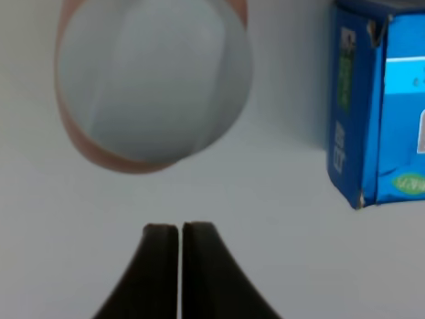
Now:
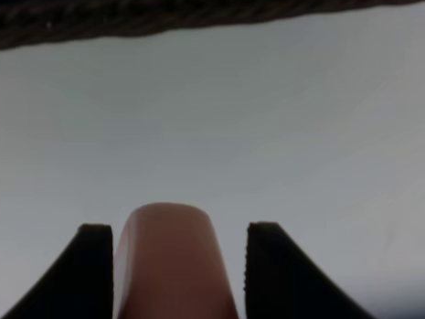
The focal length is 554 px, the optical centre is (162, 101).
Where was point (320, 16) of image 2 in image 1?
out of view
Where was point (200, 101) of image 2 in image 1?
out of view
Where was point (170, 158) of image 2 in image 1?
out of view
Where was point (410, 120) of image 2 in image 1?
out of view
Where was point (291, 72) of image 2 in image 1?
out of view
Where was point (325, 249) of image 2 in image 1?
out of view
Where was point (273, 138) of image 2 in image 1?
out of view
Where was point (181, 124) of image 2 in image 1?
out of view
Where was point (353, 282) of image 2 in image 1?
out of view
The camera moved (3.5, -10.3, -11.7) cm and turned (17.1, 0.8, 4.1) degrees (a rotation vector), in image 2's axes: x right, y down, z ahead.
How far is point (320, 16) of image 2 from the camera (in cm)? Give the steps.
Match in image 1: out of view, so can't triangulate
Depth ≈ 31.3 cm
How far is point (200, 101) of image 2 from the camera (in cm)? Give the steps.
Match in image 1: out of view, so can't triangulate
Depth ≈ 31.0 cm
